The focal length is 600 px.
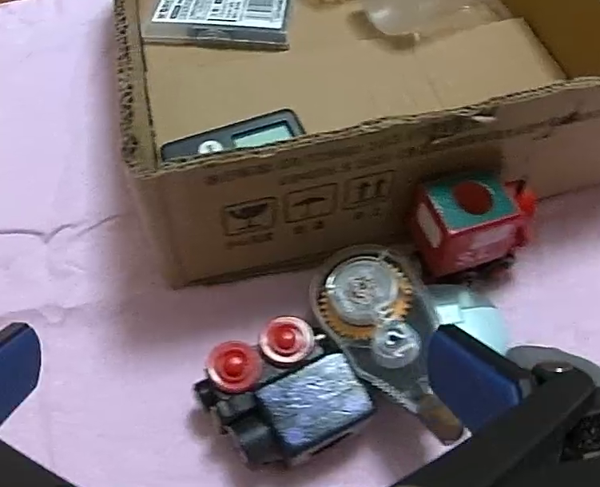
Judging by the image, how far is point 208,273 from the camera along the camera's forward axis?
25.2 cm

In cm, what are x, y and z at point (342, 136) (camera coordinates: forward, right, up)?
(20.4, 1.5, 3.7)

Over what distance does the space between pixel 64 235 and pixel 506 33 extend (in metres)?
0.285

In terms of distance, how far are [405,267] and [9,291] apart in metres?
0.175

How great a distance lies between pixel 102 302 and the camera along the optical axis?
0.823 ft

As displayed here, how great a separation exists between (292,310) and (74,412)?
0.328 feet

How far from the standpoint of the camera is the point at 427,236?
0.238 meters

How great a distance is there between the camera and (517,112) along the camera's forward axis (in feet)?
0.725

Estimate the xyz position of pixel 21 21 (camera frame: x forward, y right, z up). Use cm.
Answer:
(37.1, -19.7, 15.7)

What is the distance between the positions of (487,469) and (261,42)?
0.300m

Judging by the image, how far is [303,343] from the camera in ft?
0.705

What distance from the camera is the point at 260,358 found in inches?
8.38

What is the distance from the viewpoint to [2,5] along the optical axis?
1.254ft

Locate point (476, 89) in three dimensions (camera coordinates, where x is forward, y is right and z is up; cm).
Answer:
(31.5, 10.0, 8.4)

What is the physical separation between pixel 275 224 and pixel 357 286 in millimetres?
40

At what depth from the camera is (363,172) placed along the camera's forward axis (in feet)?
0.732

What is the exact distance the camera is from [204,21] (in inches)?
12.94

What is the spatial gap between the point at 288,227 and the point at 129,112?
7.7 cm

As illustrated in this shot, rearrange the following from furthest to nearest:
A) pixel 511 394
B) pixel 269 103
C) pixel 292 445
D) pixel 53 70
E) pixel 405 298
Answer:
1. pixel 53 70
2. pixel 269 103
3. pixel 405 298
4. pixel 292 445
5. pixel 511 394

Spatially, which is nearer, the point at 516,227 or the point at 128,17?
the point at 516,227

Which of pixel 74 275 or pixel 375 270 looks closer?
pixel 375 270

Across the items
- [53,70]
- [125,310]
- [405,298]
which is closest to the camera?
[405,298]

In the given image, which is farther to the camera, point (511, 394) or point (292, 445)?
point (292, 445)
